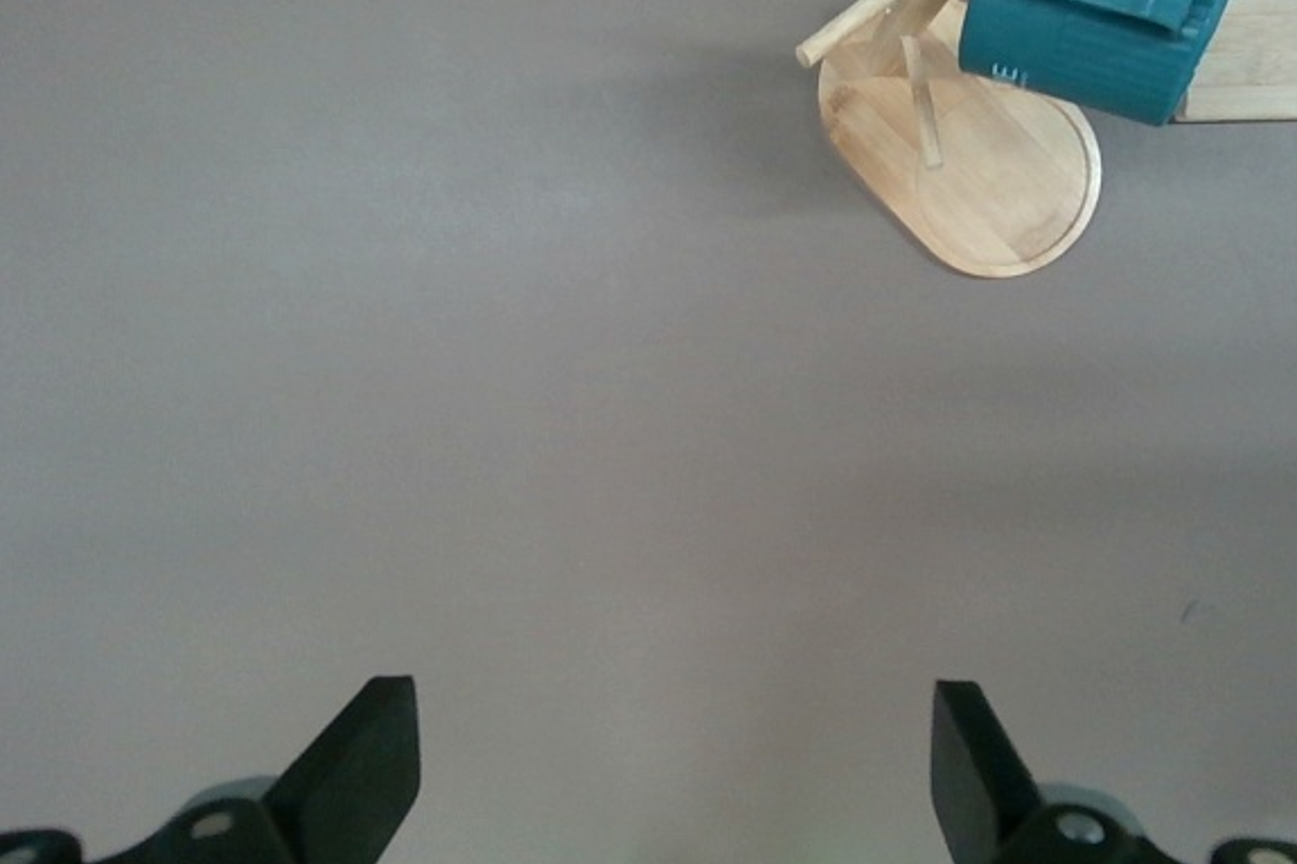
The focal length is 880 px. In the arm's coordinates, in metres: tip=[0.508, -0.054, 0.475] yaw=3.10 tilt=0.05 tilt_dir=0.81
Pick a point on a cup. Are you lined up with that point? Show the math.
Cup: at (1099, 10)
Spot straight below the gripper: (735, 407)
Gap right in the image ≈ 0.158 m
Gap up in the image ≈ 0.195 m
Image right, in the arm's axes = (cos(yaw), sin(yaw)) = (cos(3.10), sin(3.10)) = (-0.999, 0.042)
Image up, in the arm's axes = (-sin(yaw), cos(yaw)) = (-0.042, -0.999)
Move = gap right × image right + gap up × image up = 0.158 × (-0.999, 0.042) + 0.195 × (-0.042, -0.999) = (-0.166, -0.188) m
Goal = tip + move = (0.508, -0.054) + (-0.166, -0.188) = (0.342, -0.242) m
Distance to move = √((-0.166)² + (-0.188)²) = 0.251 m
Lined up (within 0.02 m)? 0.251 ≥ 0.02, so no
